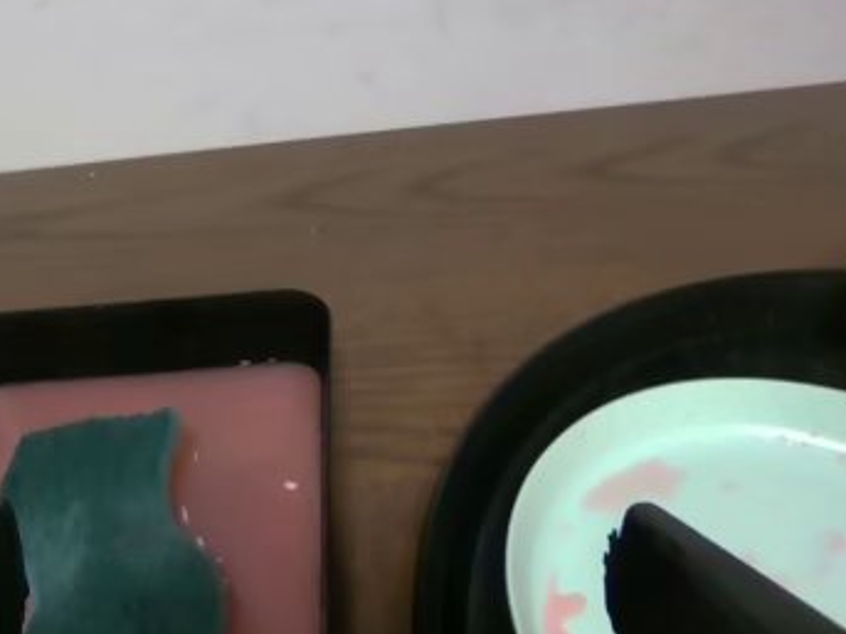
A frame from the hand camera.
For the longest reach from an image edge to the dark teal sponge seen at 127,625, should the arm enter from the right or left edge?
=> right
Scanning sideways across the image, starting from which edge, left or right, would the dark teal sponge seen at 127,625 turn up sooner?
=> left
